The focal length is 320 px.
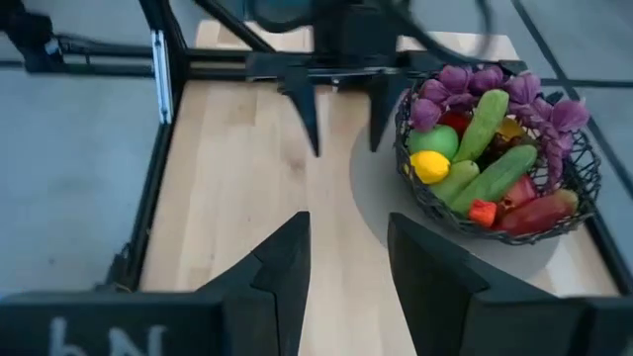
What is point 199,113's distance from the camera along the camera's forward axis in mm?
593

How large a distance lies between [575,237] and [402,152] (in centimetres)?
34.3

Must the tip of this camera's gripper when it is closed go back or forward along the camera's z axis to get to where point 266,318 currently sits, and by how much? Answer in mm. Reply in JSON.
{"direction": "back", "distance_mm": 52}

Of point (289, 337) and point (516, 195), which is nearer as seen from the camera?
point (289, 337)

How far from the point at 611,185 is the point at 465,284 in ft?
6.864

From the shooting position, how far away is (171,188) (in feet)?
1.686

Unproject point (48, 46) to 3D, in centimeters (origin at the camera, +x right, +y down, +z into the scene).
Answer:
(-51.0, -25.2, 59.9)

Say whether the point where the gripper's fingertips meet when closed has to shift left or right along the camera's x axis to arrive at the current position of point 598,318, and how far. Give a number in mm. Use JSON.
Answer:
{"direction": "right", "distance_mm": 21}

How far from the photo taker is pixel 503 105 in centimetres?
47.6

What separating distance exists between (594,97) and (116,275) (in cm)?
254.9

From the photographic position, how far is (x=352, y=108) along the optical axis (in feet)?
2.067

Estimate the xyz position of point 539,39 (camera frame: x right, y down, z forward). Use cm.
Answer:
(156.2, -98.6, 220.8)

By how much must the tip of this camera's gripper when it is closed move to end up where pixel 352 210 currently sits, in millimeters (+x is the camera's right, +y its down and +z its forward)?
(48, 32, 412)

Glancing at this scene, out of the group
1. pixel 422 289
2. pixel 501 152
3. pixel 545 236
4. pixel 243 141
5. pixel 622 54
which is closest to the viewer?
pixel 422 289

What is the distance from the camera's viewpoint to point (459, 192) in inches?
18.53

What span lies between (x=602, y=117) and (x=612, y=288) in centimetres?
188.2

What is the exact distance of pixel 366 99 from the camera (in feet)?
2.116

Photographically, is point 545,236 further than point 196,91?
No

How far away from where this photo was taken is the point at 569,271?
0.500m

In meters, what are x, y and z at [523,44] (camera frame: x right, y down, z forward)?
(1.416, -0.921, 2.156)

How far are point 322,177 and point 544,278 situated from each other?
0.383 m

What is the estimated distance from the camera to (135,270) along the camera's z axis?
44.1 centimetres

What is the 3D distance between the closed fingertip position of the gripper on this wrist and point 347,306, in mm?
374

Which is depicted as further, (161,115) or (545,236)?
(161,115)

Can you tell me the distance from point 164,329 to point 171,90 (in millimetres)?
612

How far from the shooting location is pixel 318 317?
0.435 metres

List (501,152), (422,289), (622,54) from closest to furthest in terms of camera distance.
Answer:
(422,289)
(501,152)
(622,54)
